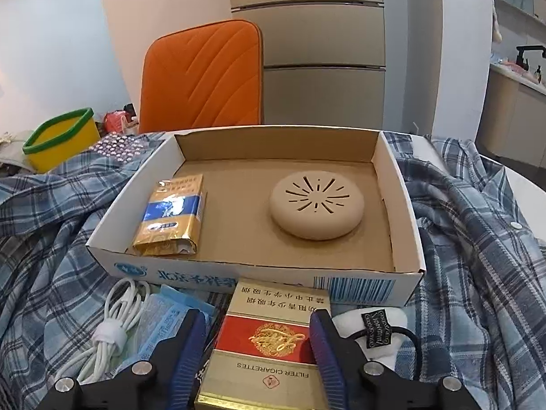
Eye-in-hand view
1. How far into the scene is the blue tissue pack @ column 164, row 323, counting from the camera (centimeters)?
14.5 cm
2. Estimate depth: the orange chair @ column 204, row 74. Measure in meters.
0.425 m
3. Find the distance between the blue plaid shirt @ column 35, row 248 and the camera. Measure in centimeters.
23.6 cm
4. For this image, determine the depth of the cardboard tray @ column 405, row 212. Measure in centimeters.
17.3 cm
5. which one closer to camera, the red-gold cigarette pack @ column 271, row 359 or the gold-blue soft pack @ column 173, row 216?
The red-gold cigarette pack
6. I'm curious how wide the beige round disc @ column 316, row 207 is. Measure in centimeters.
8.0 cm
